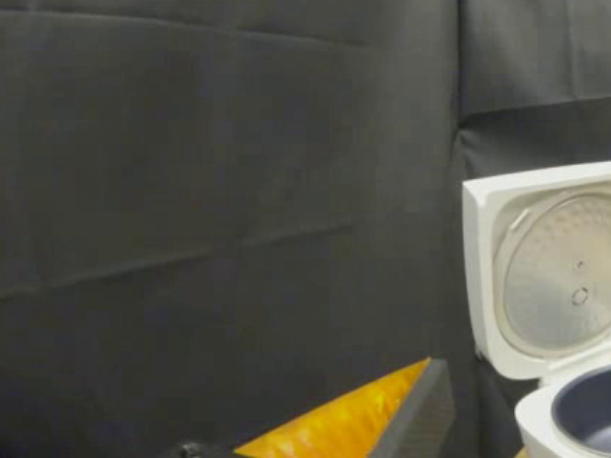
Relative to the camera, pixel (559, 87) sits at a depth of 829 millimetres.
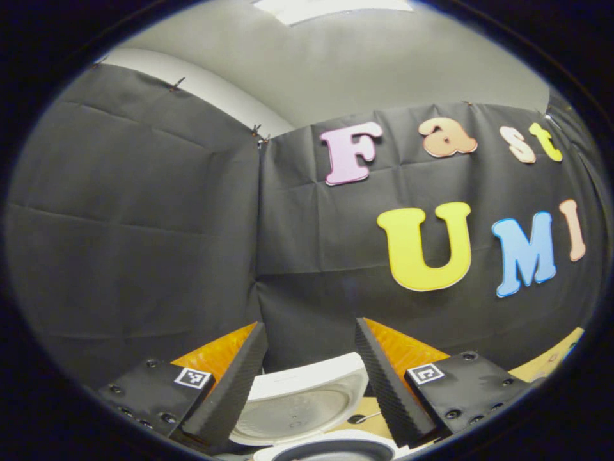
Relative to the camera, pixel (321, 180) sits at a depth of 836 millimetres.
